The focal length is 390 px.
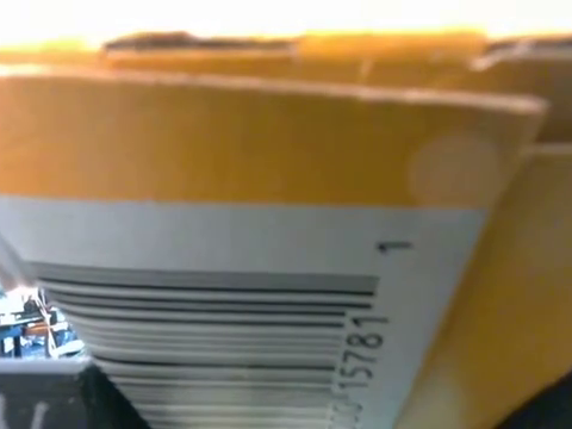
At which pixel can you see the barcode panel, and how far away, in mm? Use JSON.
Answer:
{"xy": [224, 322], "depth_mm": 51}

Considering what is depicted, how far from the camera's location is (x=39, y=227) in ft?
0.134

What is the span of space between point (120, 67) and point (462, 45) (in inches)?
1.20

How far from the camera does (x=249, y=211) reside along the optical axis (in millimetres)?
41

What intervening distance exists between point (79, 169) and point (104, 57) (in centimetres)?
1.1

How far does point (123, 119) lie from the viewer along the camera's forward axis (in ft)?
0.115

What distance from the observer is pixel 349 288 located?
0.048m

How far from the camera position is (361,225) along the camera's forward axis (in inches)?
1.69

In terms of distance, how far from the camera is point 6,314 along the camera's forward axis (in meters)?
3.420

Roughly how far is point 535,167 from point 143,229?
0.135 feet

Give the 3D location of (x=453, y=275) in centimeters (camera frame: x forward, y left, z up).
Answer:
(4.7, -2.0, -0.7)

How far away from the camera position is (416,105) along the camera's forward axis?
0.036 meters

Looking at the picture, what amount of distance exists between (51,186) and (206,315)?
0.080 feet

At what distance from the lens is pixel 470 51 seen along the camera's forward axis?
0.035m

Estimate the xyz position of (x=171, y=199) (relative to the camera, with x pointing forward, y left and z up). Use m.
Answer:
(0.040, 0.012, 0.002)

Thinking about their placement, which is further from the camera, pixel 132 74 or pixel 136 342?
pixel 136 342
